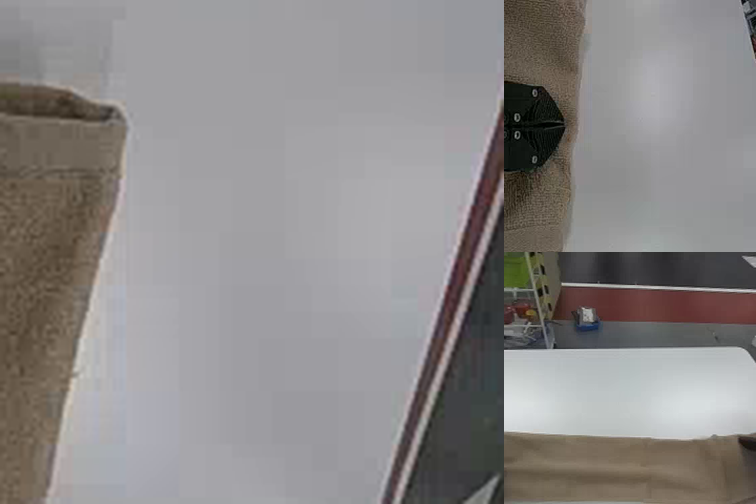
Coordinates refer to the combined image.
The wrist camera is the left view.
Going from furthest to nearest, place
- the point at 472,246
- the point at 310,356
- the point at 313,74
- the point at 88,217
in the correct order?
the point at 472,246 > the point at 310,356 > the point at 313,74 > the point at 88,217

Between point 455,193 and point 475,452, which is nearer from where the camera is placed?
point 455,193

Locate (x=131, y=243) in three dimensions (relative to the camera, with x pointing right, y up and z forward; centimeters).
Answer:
(-5.6, 0.4, 32.8)

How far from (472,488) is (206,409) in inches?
182.46

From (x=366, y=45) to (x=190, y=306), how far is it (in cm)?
17.0

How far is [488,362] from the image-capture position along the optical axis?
393.5 cm

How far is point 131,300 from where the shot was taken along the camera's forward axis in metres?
0.34

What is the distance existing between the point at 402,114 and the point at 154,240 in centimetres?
19.4

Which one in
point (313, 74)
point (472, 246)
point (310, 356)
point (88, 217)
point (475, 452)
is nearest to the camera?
point (88, 217)

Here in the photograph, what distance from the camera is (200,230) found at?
1.192ft

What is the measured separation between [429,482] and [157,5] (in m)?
3.99

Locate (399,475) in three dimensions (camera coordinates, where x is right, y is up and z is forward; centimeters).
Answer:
(63.5, -100.8, 355.1)

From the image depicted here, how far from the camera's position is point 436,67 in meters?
0.46

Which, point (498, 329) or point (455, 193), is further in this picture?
point (498, 329)

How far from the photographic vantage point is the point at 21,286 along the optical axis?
0.27m

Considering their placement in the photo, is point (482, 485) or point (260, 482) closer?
point (260, 482)

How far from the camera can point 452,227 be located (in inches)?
22.22

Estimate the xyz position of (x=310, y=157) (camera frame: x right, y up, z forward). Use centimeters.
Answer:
(3.0, 5.2, 40.6)

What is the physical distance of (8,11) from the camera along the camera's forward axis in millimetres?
240

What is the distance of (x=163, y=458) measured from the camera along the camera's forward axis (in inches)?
16.25

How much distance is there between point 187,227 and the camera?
354 millimetres

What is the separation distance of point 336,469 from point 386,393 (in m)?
0.07

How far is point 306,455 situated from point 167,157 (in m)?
0.29
